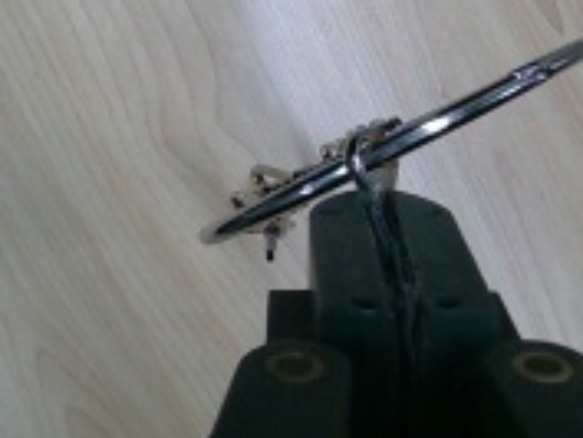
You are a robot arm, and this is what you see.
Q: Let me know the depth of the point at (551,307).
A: 0.332 metres.
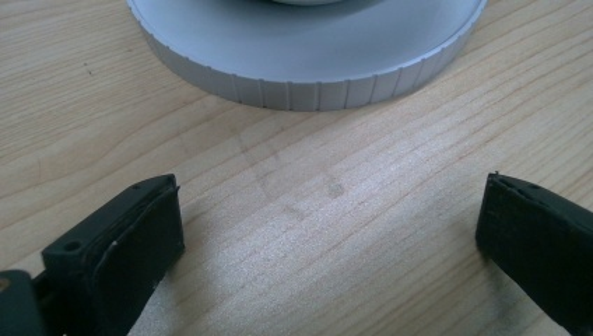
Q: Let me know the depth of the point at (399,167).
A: 0.114 metres.
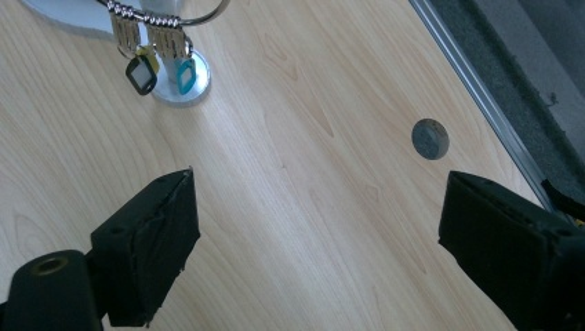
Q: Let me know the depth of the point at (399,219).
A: 0.323 metres.
